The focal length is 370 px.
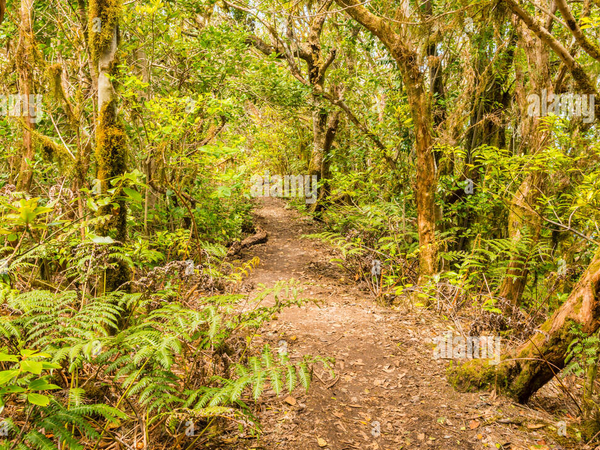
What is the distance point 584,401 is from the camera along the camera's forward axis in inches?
124

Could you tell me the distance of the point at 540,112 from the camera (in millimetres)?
5589

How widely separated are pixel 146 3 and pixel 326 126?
23.7 feet

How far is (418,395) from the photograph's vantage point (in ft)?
12.5

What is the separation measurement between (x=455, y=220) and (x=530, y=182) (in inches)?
75.7

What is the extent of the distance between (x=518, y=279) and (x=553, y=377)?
2465mm

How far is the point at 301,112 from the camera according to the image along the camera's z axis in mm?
14297

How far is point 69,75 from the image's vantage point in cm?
610

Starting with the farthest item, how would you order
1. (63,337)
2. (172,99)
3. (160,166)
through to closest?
(160,166)
(172,99)
(63,337)

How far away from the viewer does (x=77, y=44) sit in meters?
4.92

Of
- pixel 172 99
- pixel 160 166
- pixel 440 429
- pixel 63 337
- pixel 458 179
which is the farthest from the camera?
pixel 458 179

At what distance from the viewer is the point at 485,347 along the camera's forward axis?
4.22 metres

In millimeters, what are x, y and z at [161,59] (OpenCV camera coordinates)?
(-2919, -3471, 7541)

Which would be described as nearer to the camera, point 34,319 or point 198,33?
point 34,319

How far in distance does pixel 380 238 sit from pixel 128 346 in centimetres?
585

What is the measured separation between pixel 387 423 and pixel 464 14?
16.9 feet

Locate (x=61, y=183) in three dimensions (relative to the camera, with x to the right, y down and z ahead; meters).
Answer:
(-2.03, -0.36, 3.05)

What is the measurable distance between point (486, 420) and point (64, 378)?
348 cm

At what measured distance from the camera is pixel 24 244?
3048 mm

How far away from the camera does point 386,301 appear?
20.2 ft

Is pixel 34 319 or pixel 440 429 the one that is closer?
pixel 34 319

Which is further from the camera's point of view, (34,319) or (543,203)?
(543,203)

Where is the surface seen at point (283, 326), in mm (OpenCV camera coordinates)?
(-228, 1347, 5001)
